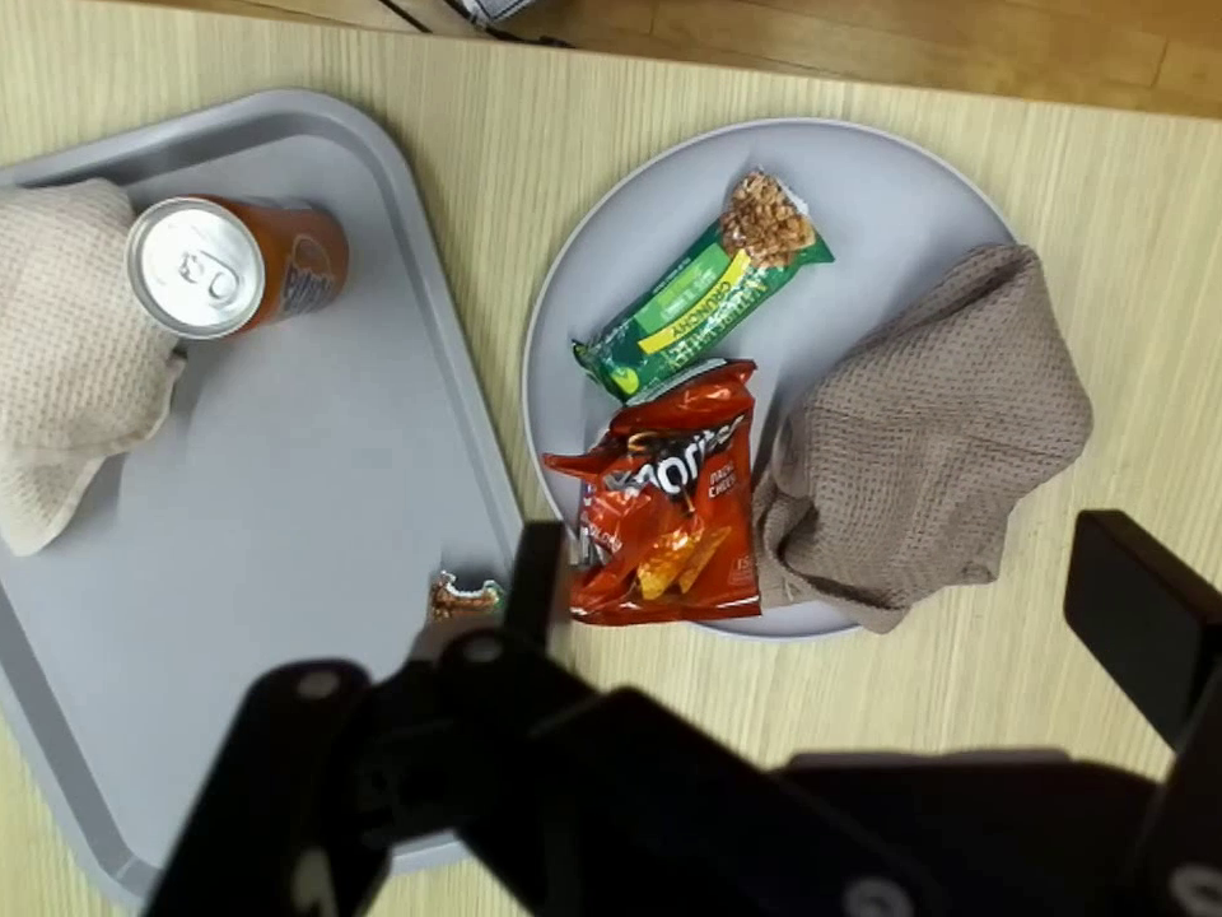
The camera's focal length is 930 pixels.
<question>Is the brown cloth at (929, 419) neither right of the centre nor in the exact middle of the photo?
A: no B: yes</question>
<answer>A</answer>
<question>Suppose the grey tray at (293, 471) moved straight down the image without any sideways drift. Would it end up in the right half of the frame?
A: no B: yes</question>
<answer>A</answer>
